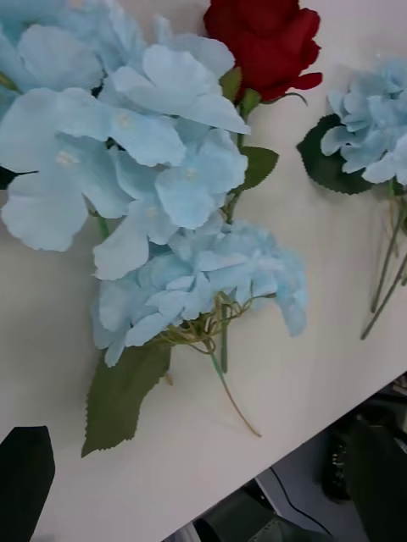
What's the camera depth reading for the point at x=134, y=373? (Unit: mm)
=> Approx. 266 millimeters
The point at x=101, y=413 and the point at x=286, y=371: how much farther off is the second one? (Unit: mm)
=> Approx. 184 millimeters
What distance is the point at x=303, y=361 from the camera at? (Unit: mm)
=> Approx. 427 millimeters
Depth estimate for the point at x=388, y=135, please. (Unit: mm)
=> Approx. 301 millimeters
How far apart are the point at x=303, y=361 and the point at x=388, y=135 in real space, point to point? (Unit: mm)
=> Approx. 275 millimeters
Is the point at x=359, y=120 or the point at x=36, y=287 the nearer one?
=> The point at x=36, y=287
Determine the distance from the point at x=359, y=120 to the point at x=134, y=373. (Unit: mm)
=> Approx. 313 millimeters
